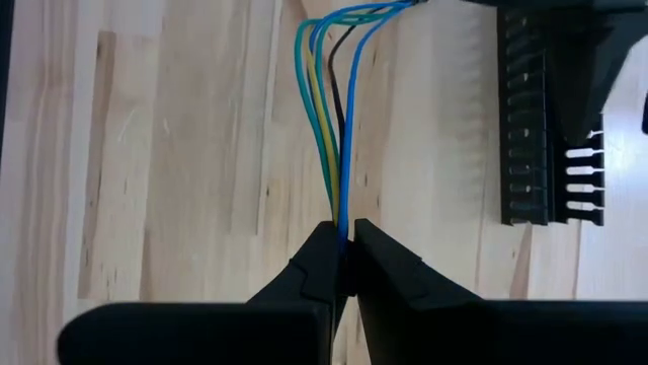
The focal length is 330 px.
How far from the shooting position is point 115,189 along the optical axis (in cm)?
25.5

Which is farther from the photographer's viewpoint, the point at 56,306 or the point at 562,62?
the point at 56,306

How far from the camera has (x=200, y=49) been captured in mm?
260

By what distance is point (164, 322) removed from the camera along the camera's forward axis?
34mm

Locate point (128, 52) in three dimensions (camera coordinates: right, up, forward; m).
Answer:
(-0.153, 0.101, 0.255)

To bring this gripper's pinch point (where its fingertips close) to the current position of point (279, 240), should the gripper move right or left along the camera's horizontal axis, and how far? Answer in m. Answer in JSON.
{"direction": "left", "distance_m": 0.046}

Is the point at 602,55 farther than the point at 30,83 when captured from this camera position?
No

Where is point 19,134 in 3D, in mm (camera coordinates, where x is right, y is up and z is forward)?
(-231, 36, 248)

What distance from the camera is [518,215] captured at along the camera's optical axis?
0.890 ft

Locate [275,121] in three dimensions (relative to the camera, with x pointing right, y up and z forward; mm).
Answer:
(-39, 49, 266)

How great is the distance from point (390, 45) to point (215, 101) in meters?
0.152

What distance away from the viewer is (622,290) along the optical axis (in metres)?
0.296

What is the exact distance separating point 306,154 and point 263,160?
0.035 m

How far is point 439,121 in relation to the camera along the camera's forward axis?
28.0cm

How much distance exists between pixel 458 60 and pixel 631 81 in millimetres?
164

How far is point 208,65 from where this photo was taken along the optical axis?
261 millimetres

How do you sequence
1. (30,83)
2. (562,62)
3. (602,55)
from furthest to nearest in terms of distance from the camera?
(30,83) > (562,62) > (602,55)

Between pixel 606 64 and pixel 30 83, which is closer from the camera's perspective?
pixel 606 64

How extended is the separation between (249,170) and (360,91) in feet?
0.367

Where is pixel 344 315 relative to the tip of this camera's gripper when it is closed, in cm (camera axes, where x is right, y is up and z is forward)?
(0.7, -9.2, 16.3)

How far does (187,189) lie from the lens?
260 mm

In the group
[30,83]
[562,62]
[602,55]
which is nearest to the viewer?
[602,55]

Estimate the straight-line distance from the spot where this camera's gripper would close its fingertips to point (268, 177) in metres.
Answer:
0.168

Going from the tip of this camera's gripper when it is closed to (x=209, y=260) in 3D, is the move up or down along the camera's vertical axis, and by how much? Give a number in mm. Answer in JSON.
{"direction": "down", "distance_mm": 43}

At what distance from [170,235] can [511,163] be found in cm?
28.4

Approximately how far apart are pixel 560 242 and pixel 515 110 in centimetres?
12.7

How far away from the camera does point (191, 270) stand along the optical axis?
0.854ft
